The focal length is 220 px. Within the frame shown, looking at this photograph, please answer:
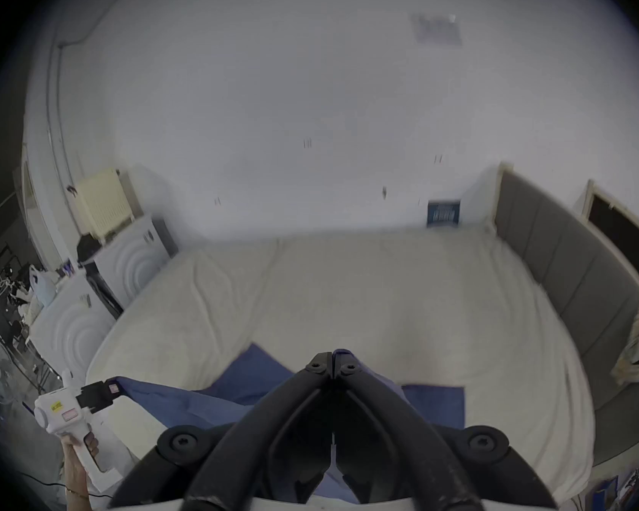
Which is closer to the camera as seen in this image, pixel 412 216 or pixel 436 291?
pixel 436 291

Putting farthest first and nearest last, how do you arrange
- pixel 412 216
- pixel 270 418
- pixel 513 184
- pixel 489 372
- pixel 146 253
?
1. pixel 146 253
2. pixel 412 216
3. pixel 513 184
4. pixel 489 372
5. pixel 270 418

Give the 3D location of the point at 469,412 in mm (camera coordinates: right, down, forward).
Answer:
(328, 348, 313)

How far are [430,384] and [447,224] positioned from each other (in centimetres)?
86.4

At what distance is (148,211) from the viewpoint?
142.0 centimetres

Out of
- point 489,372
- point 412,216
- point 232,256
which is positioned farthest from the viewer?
point 232,256

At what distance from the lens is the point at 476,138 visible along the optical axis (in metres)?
0.738

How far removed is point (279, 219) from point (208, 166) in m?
0.550

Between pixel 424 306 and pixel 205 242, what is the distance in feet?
4.797

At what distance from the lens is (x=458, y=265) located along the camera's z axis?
0.704 m

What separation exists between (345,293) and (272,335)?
28.4 cm

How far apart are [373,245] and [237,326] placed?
648 millimetres

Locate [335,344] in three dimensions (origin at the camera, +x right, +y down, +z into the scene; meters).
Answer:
(0.044, 0.248, 0.570)

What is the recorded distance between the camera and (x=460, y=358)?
16.85 inches

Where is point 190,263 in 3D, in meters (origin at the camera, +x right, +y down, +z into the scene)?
(-0.783, 0.040, 1.169)

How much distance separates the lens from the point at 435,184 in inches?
36.38

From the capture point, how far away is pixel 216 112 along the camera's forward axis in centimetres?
92.1

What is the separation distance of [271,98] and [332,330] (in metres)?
1.042

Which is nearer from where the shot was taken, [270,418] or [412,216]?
[270,418]

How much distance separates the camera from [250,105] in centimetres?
88.3

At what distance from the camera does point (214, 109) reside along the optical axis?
0.911 m

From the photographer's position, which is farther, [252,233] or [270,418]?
[252,233]

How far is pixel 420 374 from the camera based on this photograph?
433 millimetres
